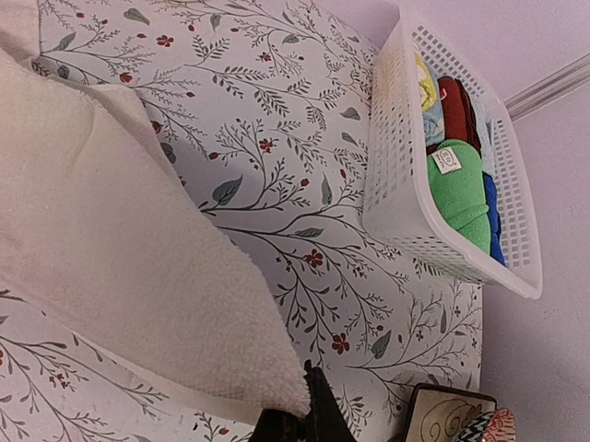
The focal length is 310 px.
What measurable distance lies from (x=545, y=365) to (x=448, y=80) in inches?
16.74

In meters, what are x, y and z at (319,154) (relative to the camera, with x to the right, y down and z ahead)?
(0.022, -0.062, 0.298)

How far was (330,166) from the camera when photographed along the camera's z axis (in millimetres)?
301

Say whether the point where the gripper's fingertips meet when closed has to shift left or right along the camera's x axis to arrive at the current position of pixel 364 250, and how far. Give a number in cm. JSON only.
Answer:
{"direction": "right", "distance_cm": 6.3}

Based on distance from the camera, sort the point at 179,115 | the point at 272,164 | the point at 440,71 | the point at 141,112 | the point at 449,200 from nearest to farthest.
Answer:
the point at 141,112, the point at 179,115, the point at 272,164, the point at 449,200, the point at 440,71

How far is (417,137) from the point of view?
0.209m

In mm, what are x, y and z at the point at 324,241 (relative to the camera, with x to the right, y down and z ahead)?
(24, 19, 269)

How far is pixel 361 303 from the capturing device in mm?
271

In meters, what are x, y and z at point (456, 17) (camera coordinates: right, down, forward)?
(0.241, -0.304, 0.363)

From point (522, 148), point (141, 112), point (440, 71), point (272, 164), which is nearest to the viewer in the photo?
point (141, 112)

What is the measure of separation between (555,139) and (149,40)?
1.956 feet

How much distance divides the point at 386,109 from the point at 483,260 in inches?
7.02

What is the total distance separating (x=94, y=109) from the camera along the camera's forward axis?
0.561ft

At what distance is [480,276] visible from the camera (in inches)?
11.32

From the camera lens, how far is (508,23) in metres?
0.341

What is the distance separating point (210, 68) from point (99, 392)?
0.274 metres

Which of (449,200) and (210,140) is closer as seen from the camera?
(210,140)

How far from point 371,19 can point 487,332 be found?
515 mm

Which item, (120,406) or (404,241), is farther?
(404,241)

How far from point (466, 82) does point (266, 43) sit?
1.037ft

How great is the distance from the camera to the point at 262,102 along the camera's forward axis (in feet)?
0.921

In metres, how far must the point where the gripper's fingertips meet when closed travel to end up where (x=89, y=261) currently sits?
0.135

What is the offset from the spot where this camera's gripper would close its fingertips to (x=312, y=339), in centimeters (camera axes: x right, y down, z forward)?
(1.1, 4.2, 14.1)

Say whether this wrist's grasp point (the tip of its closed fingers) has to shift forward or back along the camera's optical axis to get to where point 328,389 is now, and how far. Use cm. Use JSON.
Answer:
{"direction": "back", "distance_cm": 1.7}

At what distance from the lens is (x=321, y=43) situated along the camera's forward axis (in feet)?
1.194

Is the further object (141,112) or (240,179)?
(240,179)

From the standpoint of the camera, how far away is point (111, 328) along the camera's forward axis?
0.492 ft
